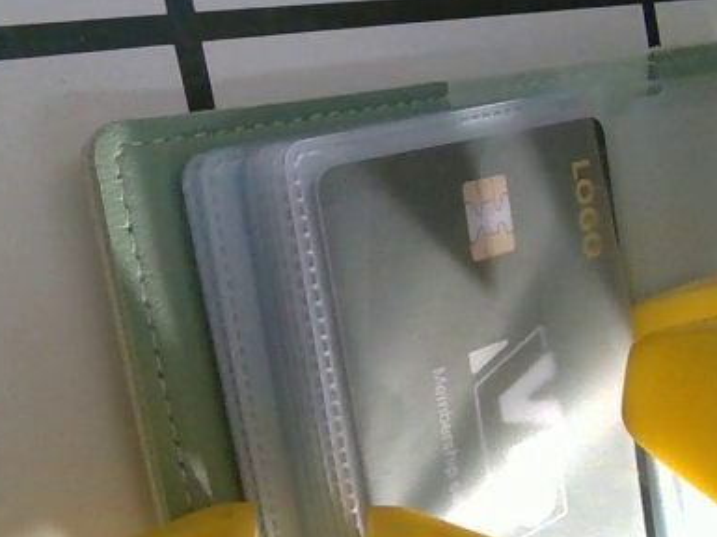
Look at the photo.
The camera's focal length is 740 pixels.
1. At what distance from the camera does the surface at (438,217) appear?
99 millimetres
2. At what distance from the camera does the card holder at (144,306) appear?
90 millimetres
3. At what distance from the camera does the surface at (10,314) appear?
84 millimetres
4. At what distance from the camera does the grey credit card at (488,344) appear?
105 millimetres
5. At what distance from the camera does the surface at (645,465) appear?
125 millimetres
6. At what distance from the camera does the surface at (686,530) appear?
132 millimetres
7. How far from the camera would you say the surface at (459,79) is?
123 millimetres
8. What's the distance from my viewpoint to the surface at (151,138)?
91 millimetres
